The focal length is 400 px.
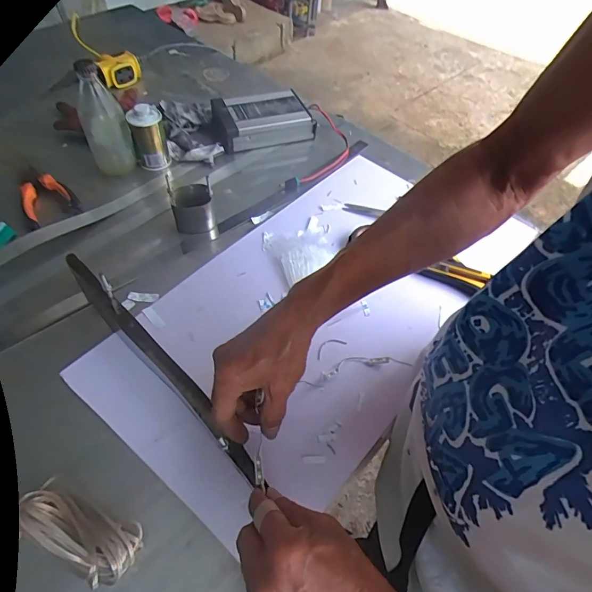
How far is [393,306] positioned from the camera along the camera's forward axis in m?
0.55

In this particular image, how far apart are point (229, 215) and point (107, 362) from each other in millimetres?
297

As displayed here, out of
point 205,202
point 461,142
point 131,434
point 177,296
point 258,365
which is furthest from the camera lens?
point 461,142

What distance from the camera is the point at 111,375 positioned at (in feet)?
1.55

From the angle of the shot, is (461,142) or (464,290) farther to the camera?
(461,142)

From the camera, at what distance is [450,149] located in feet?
7.31

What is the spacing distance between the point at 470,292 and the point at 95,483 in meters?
0.51

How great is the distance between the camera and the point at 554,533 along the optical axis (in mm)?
219

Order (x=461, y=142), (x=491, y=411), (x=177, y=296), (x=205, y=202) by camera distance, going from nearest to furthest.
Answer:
(x=491, y=411) → (x=177, y=296) → (x=205, y=202) → (x=461, y=142)

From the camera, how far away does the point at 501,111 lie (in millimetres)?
2454

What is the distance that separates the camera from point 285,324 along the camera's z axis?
1.121ft

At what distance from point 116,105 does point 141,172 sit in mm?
121

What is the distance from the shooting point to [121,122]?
66.6 cm

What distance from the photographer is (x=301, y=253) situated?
0.59 metres

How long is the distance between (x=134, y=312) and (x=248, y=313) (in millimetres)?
152

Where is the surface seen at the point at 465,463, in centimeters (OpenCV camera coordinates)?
(11.3, 11.1, 26.6)

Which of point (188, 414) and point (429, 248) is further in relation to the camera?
point (188, 414)

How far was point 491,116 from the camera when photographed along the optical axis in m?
2.39

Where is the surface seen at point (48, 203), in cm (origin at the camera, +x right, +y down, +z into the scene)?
(-40.9, -15.3, 66.1)

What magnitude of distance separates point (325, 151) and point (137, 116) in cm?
36.1

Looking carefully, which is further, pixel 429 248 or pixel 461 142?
pixel 461 142

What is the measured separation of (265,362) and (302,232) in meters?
0.32

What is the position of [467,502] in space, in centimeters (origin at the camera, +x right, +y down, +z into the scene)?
(11.3, 13.6, 26.3)
